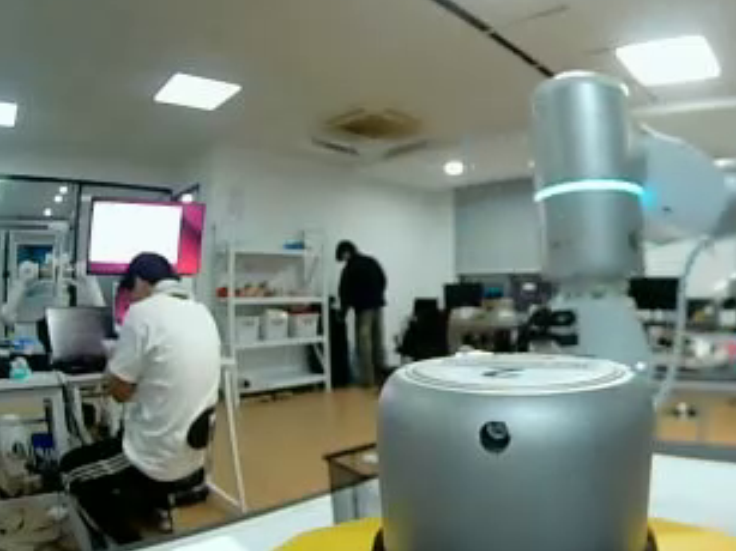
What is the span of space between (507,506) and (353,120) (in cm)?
472.5

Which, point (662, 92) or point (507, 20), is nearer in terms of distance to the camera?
point (507, 20)

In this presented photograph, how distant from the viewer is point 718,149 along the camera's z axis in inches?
157.61

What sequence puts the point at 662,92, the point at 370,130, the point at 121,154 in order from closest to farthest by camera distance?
the point at 662,92 → the point at 370,130 → the point at 121,154

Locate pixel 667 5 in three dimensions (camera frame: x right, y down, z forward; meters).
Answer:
(1.518, -1.556, 2.166)

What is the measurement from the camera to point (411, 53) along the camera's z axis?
126.76 inches

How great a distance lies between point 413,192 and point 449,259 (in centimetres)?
98.7

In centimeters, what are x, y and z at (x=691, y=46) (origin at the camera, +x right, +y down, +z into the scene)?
(191.5, -152.3, 250.0)

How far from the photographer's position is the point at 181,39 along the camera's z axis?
298.5cm

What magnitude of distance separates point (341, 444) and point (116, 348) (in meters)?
2.155

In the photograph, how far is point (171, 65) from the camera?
3.344 metres

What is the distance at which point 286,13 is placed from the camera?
2750mm

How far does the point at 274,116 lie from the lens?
4.440 metres

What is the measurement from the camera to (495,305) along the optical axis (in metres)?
5.865

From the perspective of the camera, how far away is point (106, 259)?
2.202 meters

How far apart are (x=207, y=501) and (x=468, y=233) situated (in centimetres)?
467.1

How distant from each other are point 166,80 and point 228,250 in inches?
70.66

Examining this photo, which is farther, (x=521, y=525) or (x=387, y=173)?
(x=387, y=173)

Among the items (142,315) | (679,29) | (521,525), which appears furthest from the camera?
(679,29)

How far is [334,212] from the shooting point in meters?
5.789

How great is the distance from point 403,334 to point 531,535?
580.3cm

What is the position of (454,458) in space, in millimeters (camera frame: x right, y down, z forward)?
(12, 28, 72)

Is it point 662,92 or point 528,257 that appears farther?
point 528,257
